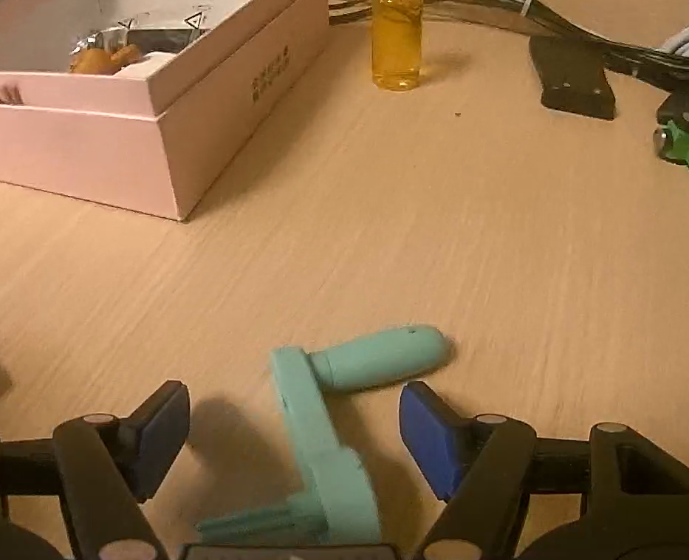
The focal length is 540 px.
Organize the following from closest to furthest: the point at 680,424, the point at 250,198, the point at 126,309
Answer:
the point at 680,424 → the point at 126,309 → the point at 250,198

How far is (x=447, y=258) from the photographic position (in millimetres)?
221

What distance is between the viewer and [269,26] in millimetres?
261

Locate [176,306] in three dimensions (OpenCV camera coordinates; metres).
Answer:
(-0.064, 0.010, 0.203)

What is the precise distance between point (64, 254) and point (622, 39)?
1.293ft

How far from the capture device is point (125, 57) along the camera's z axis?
0.951 feet

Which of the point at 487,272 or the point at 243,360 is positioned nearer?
the point at 243,360

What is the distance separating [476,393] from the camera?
179mm

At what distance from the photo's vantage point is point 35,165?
237mm

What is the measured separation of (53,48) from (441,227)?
1.017 ft

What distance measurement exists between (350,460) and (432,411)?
1.08 inches

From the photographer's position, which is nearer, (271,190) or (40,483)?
(40,483)

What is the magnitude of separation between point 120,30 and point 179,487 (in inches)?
12.27

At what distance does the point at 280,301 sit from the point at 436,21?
0.975 ft

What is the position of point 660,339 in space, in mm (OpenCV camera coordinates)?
(127, 24, 194)

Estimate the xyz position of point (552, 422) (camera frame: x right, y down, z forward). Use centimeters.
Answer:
(7.0, 4.7, 17.1)

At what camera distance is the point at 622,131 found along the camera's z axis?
29.3cm

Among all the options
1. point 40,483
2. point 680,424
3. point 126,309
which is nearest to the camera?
point 40,483

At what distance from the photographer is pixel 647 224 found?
23.8 centimetres

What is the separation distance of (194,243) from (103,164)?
0.055 m

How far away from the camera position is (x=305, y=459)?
138 mm

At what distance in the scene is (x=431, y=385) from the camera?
182mm

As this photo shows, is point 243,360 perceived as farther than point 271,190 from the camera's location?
No
